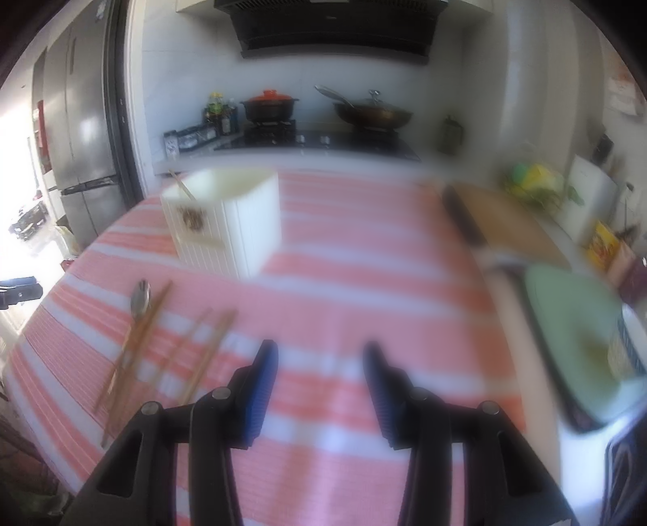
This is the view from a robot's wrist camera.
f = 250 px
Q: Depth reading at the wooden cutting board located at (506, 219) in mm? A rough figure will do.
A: The range from the camera to the wooden cutting board located at (506, 219) is 396 millimeters.
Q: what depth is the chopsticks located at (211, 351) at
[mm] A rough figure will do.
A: The distance from the camera to the chopsticks located at (211, 351) is 264 millimeters.
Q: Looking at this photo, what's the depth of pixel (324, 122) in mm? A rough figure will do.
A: Pixel (324, 122) sits 1089 millimeters from the camera.
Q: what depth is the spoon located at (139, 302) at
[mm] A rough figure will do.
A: The camera sees the spoon located at (139, 302) at a depth of 290 millimeters.
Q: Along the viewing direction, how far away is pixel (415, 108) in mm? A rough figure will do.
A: The estimated depth of pixel (415, 108) from the camera is 945 millimeters.
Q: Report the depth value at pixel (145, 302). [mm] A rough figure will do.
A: From where the picture was taken, pixel (145, 302) is about 297 millimeters away.
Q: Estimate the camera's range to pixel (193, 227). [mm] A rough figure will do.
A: From where the picture was taken, pixel (193, 227) is about 310 millimeters away.
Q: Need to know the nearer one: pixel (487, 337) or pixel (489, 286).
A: Comparing pixel (487, 337) with pixel (489, 286), the nearer to the camera is pixel (487, 337).
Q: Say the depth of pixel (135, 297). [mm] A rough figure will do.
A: In camera coordinates, pixel (135, 297) has a depth of 290 millimeters.
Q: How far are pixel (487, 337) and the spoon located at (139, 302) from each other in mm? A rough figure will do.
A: Between pixel (487, 337) and the spoon located at (139, 302), the distance is 492 millimeters.
